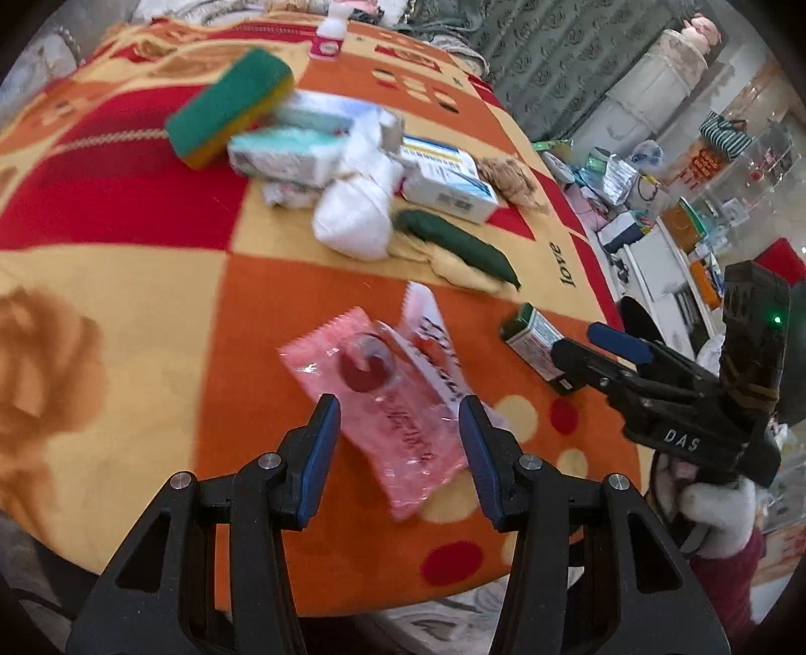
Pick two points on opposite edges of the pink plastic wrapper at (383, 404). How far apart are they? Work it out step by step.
Real size ≈ 4.4 cm
Edges: (344, 433), (423, 377)
Size in pixels = √((423 − 344)² + (433 − 377)²) = 97 px
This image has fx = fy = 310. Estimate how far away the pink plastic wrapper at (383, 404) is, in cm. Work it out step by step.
Depth = focal length × real size / size in pixels = 310 × 4.4 / 97 = 14.1 cm
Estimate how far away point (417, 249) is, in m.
0.196
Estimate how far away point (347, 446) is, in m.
0.136
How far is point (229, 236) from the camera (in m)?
0.160
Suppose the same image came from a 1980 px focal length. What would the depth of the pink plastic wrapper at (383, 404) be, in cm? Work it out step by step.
Depth = focal length × real size / size in pixels = 1980 × 4.4 / 97 = 89.8 cm
